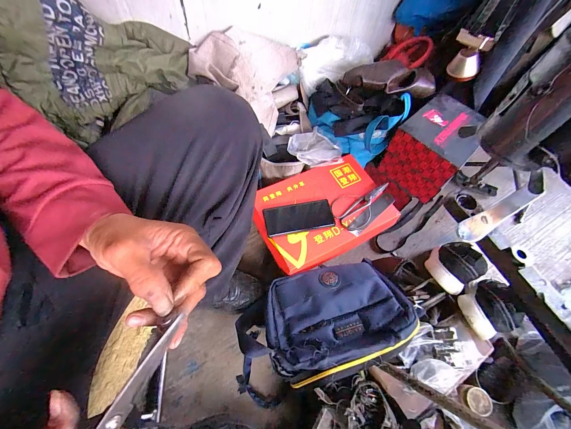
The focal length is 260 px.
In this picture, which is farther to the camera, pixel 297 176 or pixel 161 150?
pixel 297 176

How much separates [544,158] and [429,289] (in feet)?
1.438

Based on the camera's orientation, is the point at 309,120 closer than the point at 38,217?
No

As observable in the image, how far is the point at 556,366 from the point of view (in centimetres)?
46.3

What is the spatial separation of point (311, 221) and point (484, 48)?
0.541 m

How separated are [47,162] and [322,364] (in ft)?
1.506

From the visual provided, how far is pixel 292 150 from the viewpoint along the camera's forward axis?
63.7cm

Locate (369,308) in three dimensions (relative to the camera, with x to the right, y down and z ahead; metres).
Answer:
(0.160, 0.178, 0.498)

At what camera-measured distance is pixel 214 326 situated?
1.924 feet

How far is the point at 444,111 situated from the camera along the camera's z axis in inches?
24.49

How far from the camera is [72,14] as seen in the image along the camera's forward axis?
1.248ft

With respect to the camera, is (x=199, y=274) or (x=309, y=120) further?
(x=309, y=120)

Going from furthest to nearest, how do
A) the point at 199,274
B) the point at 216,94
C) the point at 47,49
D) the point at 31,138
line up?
the point at 47,49 > the point at 216,94 > the point at 31,138 > the point at 199,274

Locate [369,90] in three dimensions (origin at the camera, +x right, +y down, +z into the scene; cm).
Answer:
(19.4, -28.6, 60.3)

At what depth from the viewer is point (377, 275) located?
1.767 ft

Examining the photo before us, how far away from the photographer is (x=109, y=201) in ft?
0.838

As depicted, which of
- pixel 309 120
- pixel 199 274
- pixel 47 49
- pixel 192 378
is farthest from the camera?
pixel 309 120

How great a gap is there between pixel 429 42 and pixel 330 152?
1.482 ft

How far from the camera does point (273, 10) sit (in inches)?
23.10

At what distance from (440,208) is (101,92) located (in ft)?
2.671

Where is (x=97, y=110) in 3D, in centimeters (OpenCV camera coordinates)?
(-31.6, -17.4, 43.9)

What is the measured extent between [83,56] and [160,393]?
610mm

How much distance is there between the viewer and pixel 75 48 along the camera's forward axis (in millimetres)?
400
